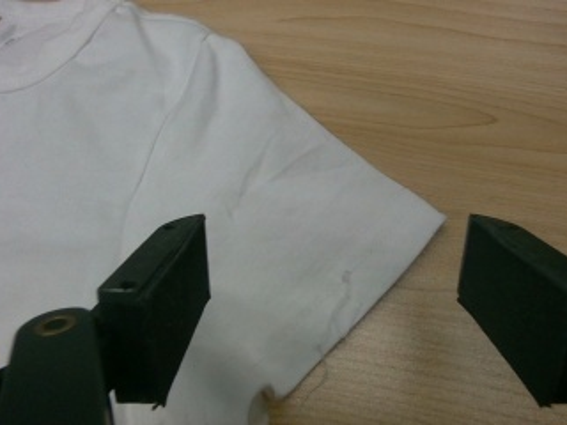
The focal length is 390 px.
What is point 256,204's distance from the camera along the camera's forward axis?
0.490 feet

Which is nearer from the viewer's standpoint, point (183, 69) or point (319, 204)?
point (319, 204)

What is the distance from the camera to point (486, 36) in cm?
17.5

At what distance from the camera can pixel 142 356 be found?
0.068 metres

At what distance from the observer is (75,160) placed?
0.168m

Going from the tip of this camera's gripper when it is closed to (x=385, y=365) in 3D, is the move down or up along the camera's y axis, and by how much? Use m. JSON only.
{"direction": "down", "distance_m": 0.042}

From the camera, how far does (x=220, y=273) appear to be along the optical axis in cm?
13.9

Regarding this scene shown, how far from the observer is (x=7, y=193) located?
16.5 centimetres

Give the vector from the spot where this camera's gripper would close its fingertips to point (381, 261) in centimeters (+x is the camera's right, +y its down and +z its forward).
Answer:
(2.0, 1.1, 2.1)

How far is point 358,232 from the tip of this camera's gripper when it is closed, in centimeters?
3.0

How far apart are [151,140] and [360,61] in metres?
0.101

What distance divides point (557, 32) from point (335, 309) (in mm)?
166

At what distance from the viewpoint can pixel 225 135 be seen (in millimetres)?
165

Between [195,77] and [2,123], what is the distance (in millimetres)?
91

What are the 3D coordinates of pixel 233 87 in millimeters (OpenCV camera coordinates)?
(-23, -57, 177)

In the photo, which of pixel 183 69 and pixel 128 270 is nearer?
pixel 128 270

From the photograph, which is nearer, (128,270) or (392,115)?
(128,270)

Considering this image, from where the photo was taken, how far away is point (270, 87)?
175 millimetres

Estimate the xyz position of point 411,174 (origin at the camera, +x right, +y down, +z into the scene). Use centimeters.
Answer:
(5.0, -1.5, 14.7)

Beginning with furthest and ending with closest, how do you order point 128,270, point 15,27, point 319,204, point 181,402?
point 15,27 > point 319,204 > point 181,402 > point 128,270

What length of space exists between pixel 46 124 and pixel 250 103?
0.094 m

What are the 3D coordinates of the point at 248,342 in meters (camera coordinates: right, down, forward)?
(-0.011, 0.043, 0.127)

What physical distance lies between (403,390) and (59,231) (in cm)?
13.8

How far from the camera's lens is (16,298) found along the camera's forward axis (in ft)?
0.470

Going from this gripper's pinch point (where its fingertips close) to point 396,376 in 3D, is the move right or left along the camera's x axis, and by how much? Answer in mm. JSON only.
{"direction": "right", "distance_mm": 20}

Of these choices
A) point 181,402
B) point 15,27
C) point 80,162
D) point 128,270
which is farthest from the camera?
point 15,27

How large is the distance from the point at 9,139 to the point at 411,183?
0.579 feet
